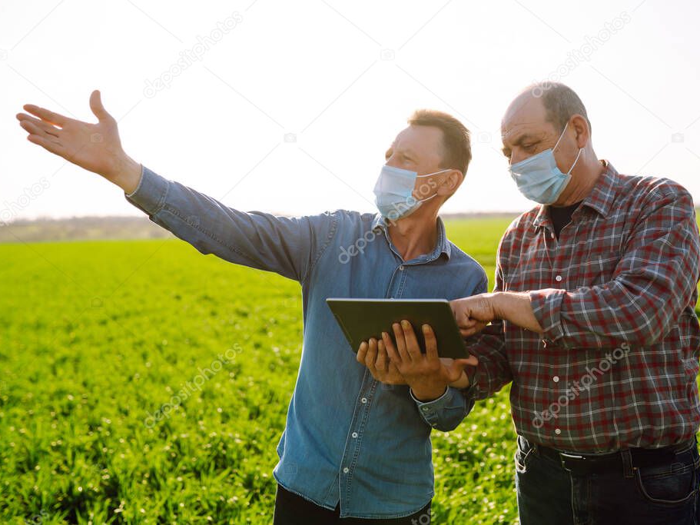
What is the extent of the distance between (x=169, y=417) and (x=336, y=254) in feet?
14.5

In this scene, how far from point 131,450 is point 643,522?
174 inches

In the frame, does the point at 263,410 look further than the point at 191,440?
Yes

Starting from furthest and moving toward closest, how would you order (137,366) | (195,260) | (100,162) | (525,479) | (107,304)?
(195,260) > (107,304) > (137,366) > (525,479) > (100,162)

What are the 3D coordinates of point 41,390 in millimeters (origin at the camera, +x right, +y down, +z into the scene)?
(-3946, 1634, 7424)

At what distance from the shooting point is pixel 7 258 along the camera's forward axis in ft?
114

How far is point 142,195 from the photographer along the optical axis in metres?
2.08

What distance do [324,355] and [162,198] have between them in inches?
34.9

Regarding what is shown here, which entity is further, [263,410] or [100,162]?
[263,410]

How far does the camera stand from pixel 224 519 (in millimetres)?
4204

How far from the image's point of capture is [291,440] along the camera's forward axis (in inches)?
94.6

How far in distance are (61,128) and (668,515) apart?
2606mm

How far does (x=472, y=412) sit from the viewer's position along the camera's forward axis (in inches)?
255

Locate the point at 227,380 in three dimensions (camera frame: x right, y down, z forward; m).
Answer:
(-1.64, 1.56, 7.73)

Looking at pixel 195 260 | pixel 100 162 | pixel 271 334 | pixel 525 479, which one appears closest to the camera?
pixel 100 162

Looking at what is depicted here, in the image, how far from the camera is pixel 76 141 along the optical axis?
2013mm

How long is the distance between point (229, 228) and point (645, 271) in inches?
59.3

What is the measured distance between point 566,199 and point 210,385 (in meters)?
5.80

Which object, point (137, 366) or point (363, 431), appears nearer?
point (363, 431)

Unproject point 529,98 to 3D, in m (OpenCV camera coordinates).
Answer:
(0.76, -0.70, 2.47)

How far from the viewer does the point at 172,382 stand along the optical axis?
300 inches

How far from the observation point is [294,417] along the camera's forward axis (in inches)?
96.5

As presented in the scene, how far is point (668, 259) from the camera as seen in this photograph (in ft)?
6.70
